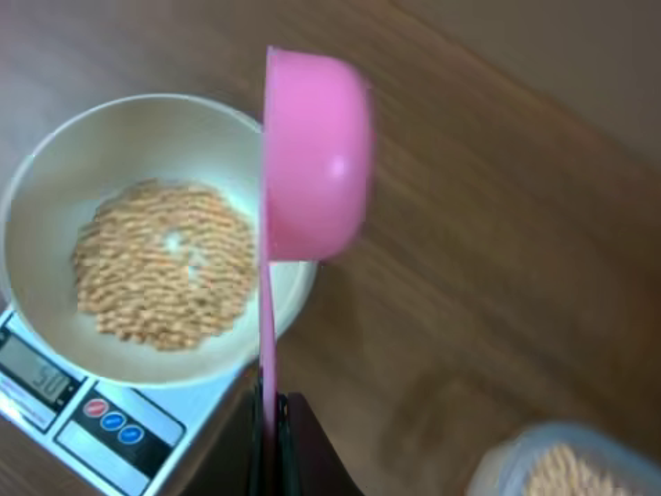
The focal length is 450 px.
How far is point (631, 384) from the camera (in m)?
0.353
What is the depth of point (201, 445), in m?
0.305
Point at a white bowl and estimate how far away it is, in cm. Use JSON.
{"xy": [173, 137], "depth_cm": 29.2}
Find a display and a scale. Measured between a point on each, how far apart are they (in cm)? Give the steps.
Display: pixel (17, 358), depth: about 29.2 cm
Scale: pixel (118, 430), depth: about 28.6 cm
Offset across the image: about 8.2 cm
Depth offset = 29.2 - 28.6 = 0.6 cm
Straight-line distance = sqrt(offset across the image^2 + depth offset^2) = sqrt(8.2^2 + 0.6^2) = 8.2 cm
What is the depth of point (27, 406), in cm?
28.7
